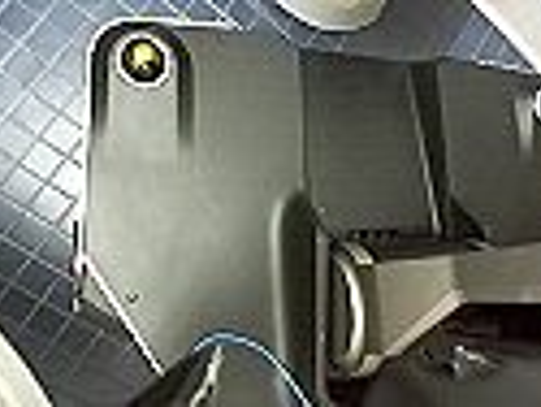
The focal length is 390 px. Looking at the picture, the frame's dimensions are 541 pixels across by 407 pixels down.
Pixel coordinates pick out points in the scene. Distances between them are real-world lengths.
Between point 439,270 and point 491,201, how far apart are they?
29.1 cm

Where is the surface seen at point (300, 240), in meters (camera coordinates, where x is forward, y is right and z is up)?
(0.393, 0.031, -0.037)

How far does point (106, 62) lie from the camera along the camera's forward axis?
0.384m

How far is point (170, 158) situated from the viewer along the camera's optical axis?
0.391 metres

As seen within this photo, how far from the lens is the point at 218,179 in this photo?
15.80 inches

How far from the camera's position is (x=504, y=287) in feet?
0.736

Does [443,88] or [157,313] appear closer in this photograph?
[157,313]

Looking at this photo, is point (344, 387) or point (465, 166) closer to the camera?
point (344, 387)

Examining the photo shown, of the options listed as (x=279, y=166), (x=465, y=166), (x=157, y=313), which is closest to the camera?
(x=157, y=313)

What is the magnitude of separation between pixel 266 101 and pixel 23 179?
16.72 inches

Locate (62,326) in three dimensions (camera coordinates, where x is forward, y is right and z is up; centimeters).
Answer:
(61.4, -33.3, -19.8)

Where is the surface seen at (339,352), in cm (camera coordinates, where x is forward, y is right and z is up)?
(35.3, 6.4, -13.8)

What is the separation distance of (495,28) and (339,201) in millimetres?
724

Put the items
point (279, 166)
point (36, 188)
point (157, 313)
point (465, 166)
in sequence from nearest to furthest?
point (157, 313), point (279, 166), point (465, 166), point (36, 188)

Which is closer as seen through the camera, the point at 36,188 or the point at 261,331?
the point at 261,331

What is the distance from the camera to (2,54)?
600 mm

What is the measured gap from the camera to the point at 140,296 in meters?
0.358

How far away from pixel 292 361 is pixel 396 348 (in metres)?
0.121

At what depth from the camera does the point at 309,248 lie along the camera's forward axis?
0.382 metres

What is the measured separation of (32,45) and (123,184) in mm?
405

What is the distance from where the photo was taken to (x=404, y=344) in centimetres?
29.4

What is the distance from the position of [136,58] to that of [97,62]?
0.135ft

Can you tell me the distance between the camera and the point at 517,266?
0.218 meters
